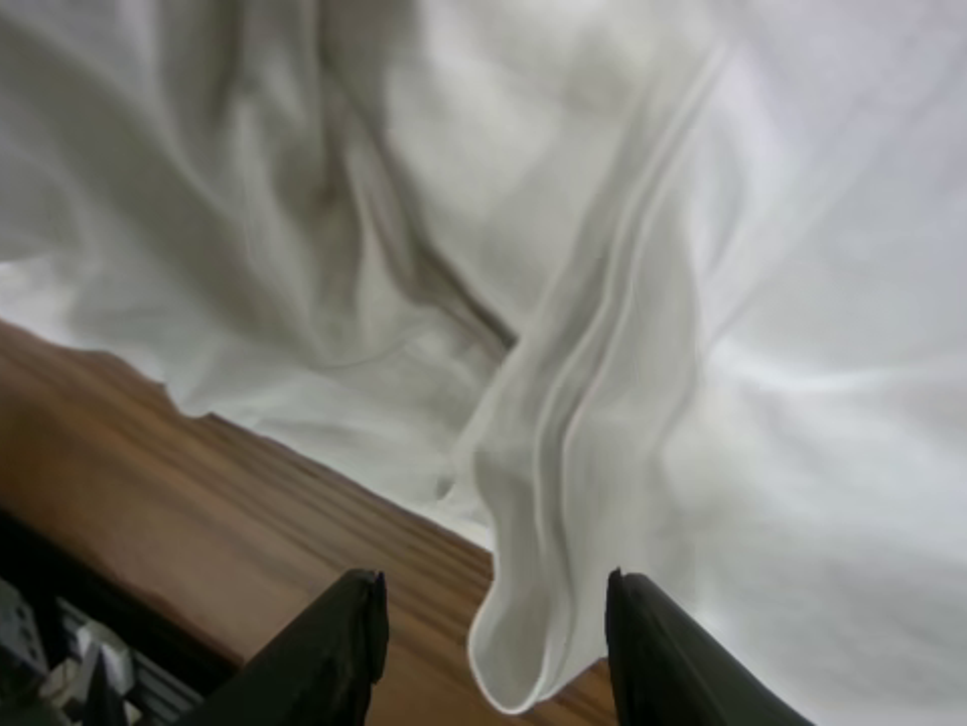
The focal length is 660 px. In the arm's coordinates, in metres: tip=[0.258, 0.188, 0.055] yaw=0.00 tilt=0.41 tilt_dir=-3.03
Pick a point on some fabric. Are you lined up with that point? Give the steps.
Fabric: pixel (659, 273)
Going straight down, the gripper lands at: (595, 420)
Gap right in the image ≈ 0.008 m
Gap up in the image ≈ 0.032 m
Image right, in the arm's axes = (cos(yaw), sin(yaw)) = (cos(0.00), sin(0.00)) = (1.000, 0.000)
Image up, in the arm's axes = (-sin(yaw), cos(yaw)) = (0.000, 1.000)
Move = gap right × image right + gap up × image up = 0.008 × (1.000, 0.000) + 0.032 × (0.000, 1.000) = (0.008, 0.032) m
New position = tip + move = (0.258, 0.188) + (0.008, 0.032) = (0.266, 0.220) m
Length of the move = √(0.008² + 0.032²) = 0.033 m
Lined up (within 0.02 m)? 0.033 ≥ 0.02, so no
